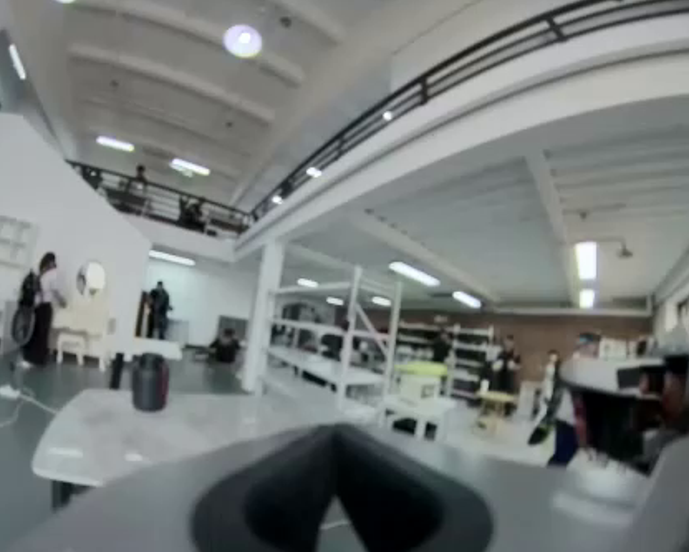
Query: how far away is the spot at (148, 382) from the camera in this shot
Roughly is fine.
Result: About 2 feet.
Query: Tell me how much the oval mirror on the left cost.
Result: Can't tell its price from the photo.
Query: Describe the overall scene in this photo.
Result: This is a large, bright indoor space with white walls, an upper level with a railing, and lights on the ceiling. Several people are spread around the room among tables and shelving. The view is distorted and blurry, with a dark gripper at the bottom edge.
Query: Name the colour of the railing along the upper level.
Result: The railing along the upper level is black.
